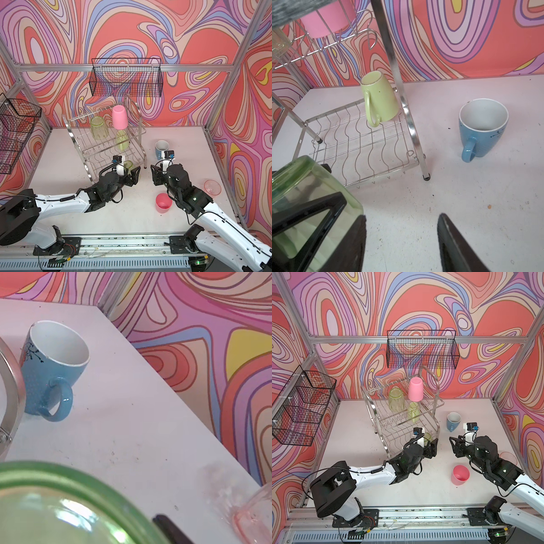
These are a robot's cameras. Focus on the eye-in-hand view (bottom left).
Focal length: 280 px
### Which one is closer up, pixel (265, 305) or pixel (242, 525)?
pixel (242, 525)

### How far from the camera would you say pixel (101, 443) is?
0.419 m

### Is pixel (221, 289) farther from the camera than pixel (208, 462), or is it the other way around?
pixel (221, 289)

### Pixel (83, 367) and pixel (155, 326): which is further from the camera?
pixel (155, 326)

### What is the Euclidean distance between pixel (155, 326) and pixel (265, 305)?
0.218 m

### How far apart, point to point, are pixel (242, 525) and pixel (208, 462)?
0.101 m

